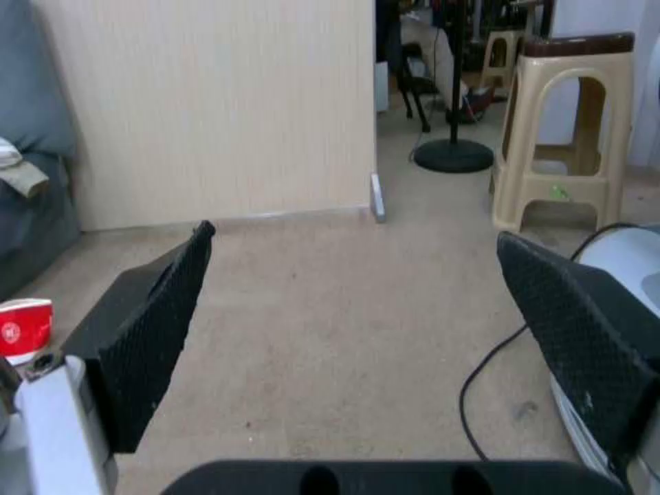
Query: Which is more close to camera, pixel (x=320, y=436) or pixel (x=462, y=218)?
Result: Pixel (x=320, y=436)
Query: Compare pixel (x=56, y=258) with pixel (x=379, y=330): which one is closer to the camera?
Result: Pixel (x=379, y=330)
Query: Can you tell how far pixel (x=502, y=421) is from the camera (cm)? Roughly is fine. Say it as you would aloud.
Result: Sixty centimetres
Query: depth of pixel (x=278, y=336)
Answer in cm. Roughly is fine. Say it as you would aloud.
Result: Eighty-one centimetres
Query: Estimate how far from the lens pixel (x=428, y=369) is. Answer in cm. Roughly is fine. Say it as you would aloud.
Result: Seventy centimetres
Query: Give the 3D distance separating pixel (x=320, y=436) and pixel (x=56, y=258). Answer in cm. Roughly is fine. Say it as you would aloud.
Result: One hundred fifteen centimetres
